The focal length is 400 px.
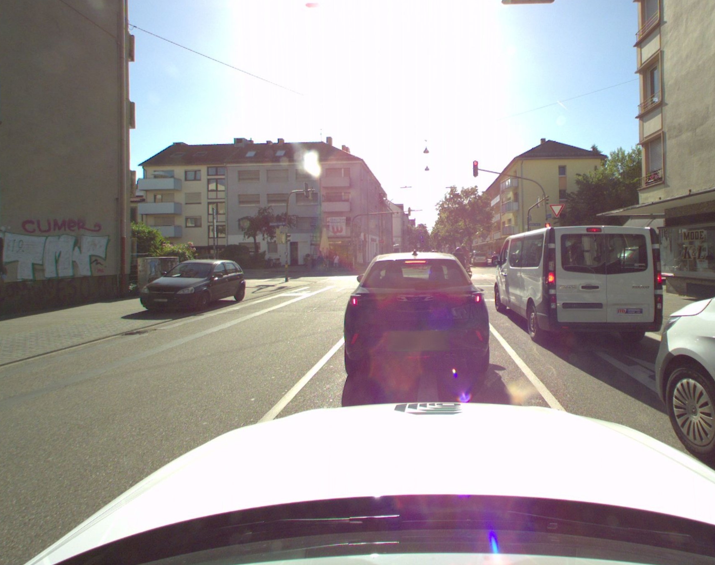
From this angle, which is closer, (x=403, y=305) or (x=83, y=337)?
(x=403, y=305)

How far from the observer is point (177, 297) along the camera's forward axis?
12.1 m

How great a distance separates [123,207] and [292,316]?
9.24 metres

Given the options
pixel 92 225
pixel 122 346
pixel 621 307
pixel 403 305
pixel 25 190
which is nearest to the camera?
pixel 403 305

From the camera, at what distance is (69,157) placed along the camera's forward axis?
1379 centimetres

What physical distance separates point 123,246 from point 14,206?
382cm

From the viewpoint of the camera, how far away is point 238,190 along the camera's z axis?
1957 inches

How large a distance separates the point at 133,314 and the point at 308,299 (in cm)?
489

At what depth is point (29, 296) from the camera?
12.8 meters

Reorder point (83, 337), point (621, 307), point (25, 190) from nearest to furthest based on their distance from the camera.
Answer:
point (621, 307) → point (83, 337) → point (25, 190)

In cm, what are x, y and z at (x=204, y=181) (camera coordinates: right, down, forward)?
(-1747, -1198, 5049)

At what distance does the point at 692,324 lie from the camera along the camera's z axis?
2763 millimetres

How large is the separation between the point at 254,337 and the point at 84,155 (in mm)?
10441

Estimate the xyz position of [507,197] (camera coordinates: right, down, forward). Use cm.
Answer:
(1818, -1002, 4555)

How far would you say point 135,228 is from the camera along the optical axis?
1894 centimetres

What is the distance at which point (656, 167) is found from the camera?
12.9 meters

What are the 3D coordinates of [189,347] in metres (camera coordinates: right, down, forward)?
(-2.80, 1.07, 7.69)

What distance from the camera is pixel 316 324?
921 cm

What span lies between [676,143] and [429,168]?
22228 mm

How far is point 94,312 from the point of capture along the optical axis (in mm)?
12571

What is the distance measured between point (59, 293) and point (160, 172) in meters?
40.6

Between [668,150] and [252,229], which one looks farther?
[252,229]

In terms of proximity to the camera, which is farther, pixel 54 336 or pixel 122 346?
pixel 54 336
